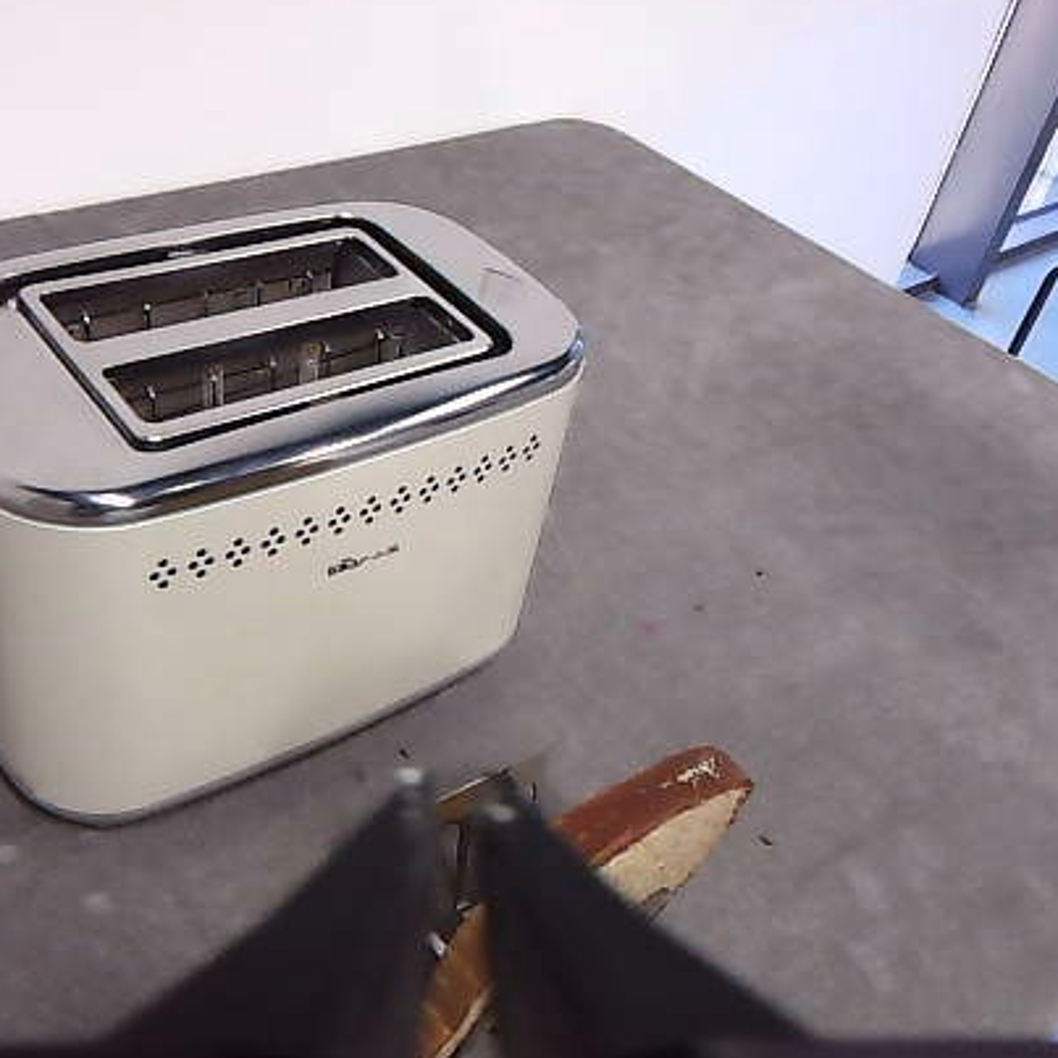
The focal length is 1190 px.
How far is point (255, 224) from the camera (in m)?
0.51
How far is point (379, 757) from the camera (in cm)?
53.2
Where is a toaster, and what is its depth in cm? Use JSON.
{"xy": [240, 505], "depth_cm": 38.8}
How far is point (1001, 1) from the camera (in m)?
1.61
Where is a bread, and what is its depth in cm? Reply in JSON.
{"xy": [647, 817], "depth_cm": 37.2}
